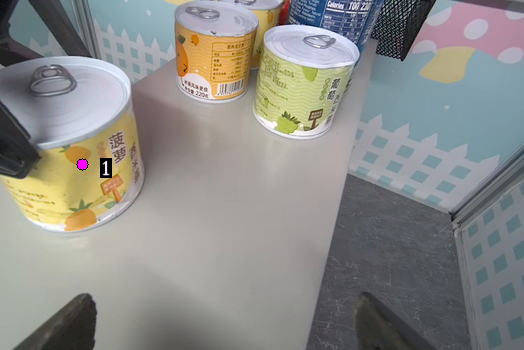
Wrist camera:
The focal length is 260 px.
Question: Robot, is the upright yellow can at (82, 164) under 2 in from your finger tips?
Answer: no

